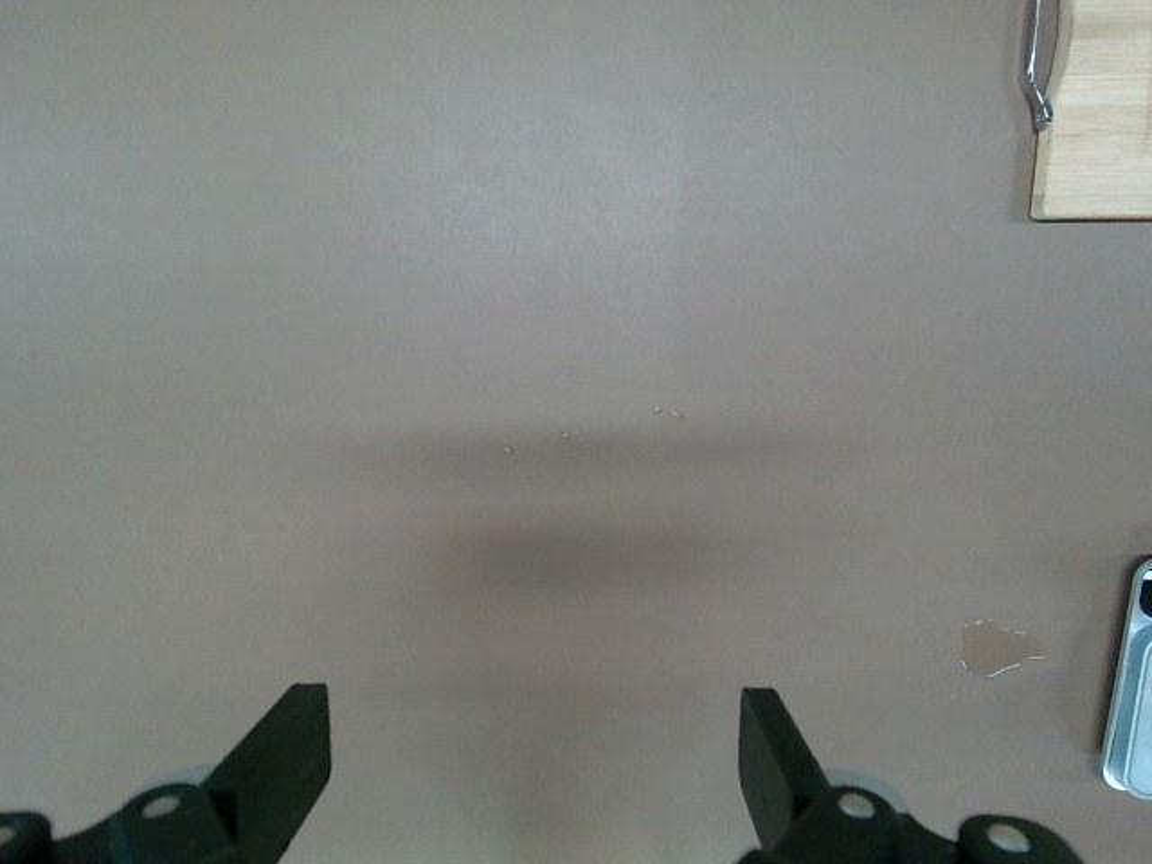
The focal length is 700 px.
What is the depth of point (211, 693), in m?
0.588
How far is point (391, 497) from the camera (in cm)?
55.0
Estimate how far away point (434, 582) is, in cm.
56.4
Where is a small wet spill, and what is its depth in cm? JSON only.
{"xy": [998, 648], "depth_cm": 56.9}
